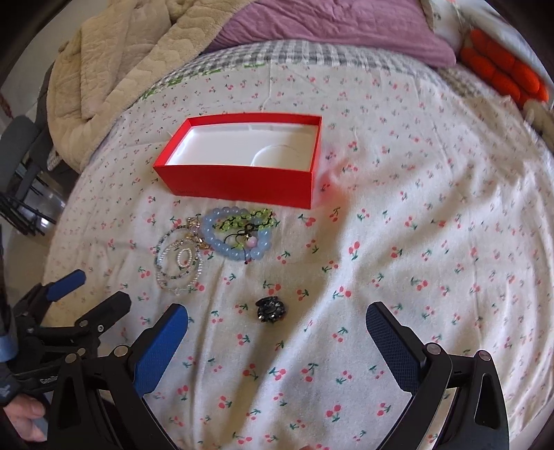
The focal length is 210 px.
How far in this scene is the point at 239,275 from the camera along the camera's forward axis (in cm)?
20.2

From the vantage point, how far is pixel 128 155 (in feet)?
1.011

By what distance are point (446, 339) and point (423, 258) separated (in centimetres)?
8.5

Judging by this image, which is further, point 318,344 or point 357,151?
point 357,151

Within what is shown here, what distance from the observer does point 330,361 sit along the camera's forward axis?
0.504ft

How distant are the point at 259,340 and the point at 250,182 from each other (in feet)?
0.476

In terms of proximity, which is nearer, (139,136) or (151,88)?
(139,136)

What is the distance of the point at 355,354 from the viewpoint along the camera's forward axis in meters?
0.153

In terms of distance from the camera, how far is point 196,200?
24.1 cm

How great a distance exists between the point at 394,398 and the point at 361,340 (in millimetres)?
69

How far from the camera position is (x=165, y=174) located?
0.211 meters

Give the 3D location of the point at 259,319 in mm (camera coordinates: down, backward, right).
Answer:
(67, -181, -17)

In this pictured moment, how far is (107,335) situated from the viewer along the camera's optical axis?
7.10 inches

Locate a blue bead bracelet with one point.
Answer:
(235, 249)

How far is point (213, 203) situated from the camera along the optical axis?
0.237 m

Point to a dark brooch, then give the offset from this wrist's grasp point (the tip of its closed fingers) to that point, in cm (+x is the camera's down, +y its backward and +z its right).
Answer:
(270, 308), offset (1.8, -4.3, -0.7)

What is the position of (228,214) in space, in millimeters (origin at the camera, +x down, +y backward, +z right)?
(-31, -224, -54)

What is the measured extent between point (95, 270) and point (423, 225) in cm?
42.4

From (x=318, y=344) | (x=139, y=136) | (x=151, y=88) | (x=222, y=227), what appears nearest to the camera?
(x=318, y=344)
